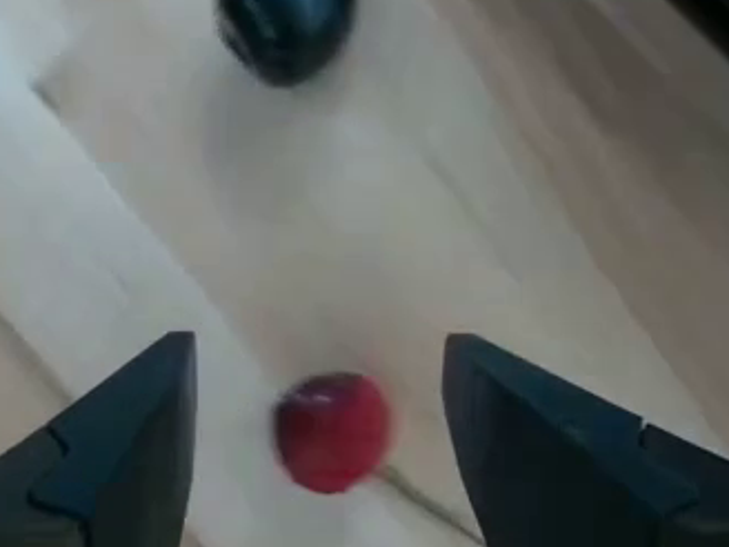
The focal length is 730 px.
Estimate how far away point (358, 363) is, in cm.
13.7
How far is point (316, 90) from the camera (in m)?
0.138
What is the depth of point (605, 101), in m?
0.126
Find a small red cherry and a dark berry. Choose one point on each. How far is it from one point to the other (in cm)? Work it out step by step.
Small red cherry: at (332, 432), depth ≈ 12.6 cm
Dark berry: at (285, 7), depth ≈ 12.0 cm
Offset across the image ≈ 7.2 cm
Depth offset = 12.6 - 12.0 = 0.6 cm
Distance = √(offset across the image² + depth offset²) = √(7.2² + 0.6²) = 7.2 cm
